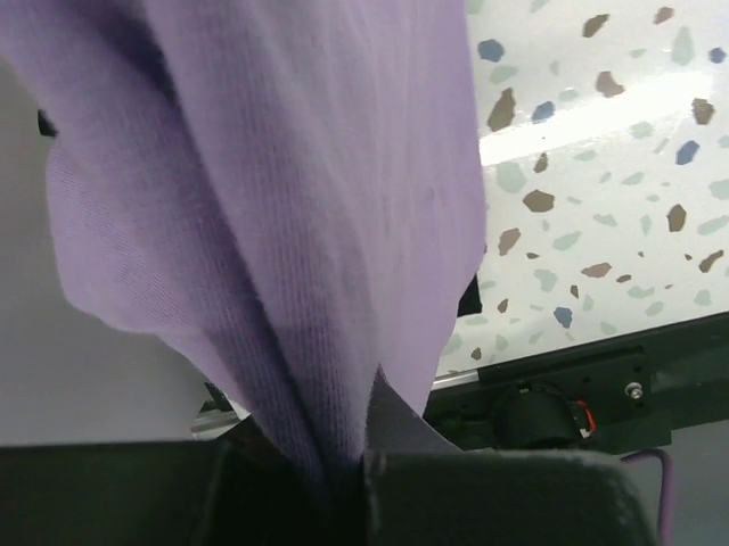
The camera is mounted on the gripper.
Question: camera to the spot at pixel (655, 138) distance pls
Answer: 11.1 in.

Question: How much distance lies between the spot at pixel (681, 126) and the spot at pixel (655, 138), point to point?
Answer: 0.6 in.

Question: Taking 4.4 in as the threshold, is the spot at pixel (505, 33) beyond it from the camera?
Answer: Yes.

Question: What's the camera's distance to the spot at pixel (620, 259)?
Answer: 12.7 in.

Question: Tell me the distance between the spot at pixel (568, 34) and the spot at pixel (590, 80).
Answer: 1.2 in.

